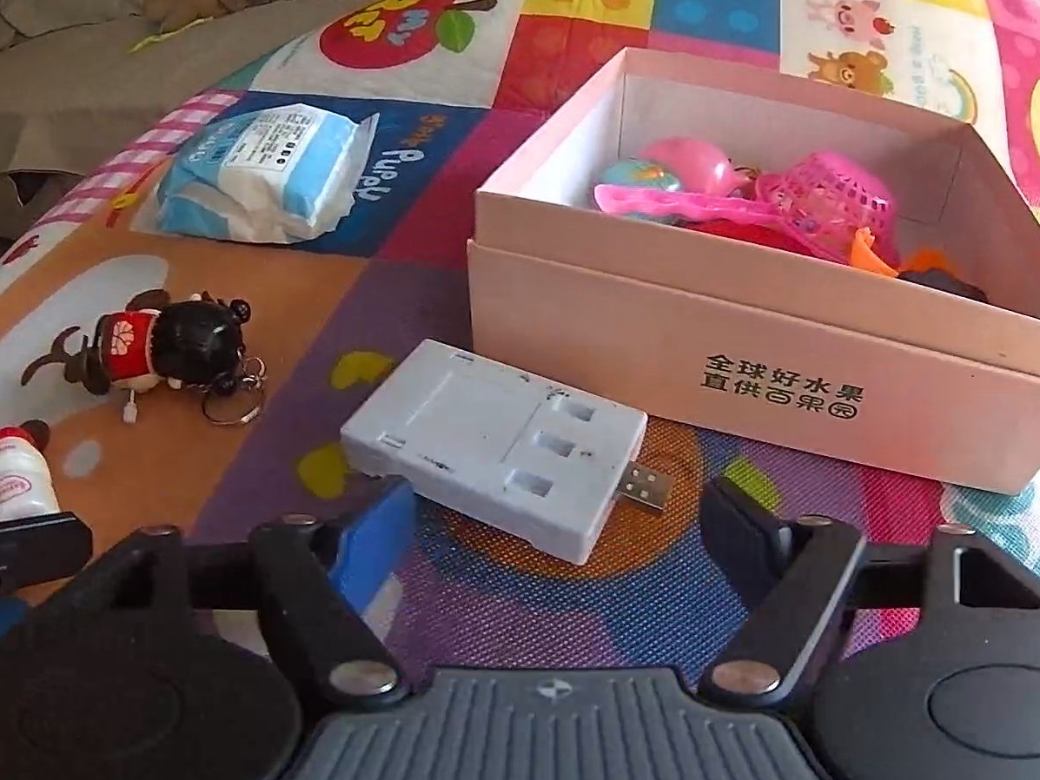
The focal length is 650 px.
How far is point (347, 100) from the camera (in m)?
0.441
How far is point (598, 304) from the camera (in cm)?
19.6
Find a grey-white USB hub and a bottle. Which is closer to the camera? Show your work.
Grey-white USB hub: pixel (495, 450), depth ≈ 17.7 cm
Bottle: pixel (13, 485), depth ≈ 13.7 cm
Depths: 13.7 < 17.7
Closer to the camera: bottle
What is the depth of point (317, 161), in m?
0.284
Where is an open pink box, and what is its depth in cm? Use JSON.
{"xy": [765, 337], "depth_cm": 17.9}
